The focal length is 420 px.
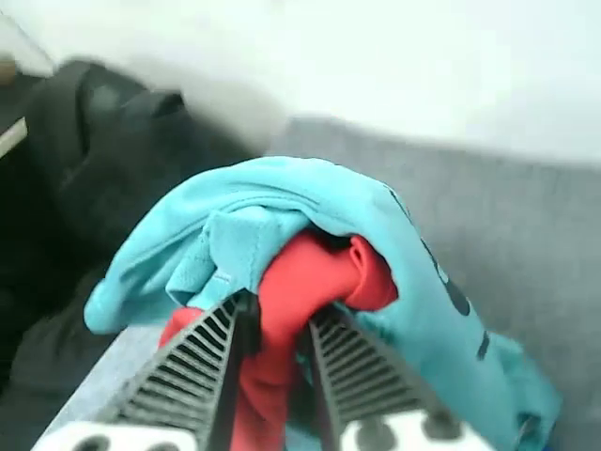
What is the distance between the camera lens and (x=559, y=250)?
0.395 metres

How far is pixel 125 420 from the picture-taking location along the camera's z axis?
0.261 ft

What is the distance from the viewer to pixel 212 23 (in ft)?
1.877

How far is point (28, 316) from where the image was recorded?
1.049m

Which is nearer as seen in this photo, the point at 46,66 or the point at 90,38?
the point at 90,38

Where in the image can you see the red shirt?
(319, 272)

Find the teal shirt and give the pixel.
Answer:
(281,201)

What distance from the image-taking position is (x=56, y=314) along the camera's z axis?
0.971 meters

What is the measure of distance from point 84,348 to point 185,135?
0.553 m

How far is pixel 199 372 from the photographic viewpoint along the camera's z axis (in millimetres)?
94

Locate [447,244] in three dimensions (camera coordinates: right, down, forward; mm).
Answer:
(150, 19, 430)

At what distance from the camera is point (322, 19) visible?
1.562ft

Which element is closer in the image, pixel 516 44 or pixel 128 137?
pixel 516 44

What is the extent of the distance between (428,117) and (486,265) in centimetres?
19.8

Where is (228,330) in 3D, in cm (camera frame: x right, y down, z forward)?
(-1.8, 2.7, 11.0)

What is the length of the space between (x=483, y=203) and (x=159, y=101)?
38.2 cm

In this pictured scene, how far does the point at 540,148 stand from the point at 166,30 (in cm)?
53.1

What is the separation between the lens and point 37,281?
104.9 centimetres
